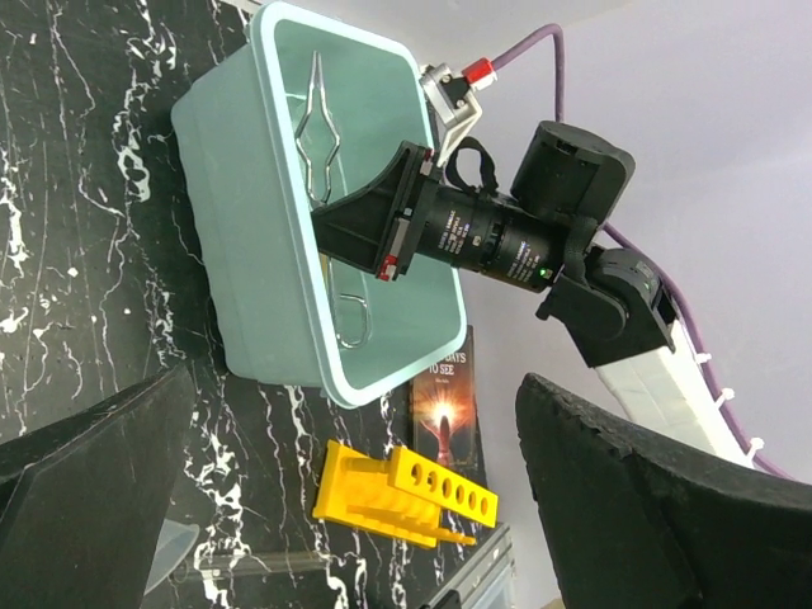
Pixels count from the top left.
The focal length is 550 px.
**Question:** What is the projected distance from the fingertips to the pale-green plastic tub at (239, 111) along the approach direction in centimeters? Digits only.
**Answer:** 28.1

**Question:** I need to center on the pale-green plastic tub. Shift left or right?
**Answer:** left

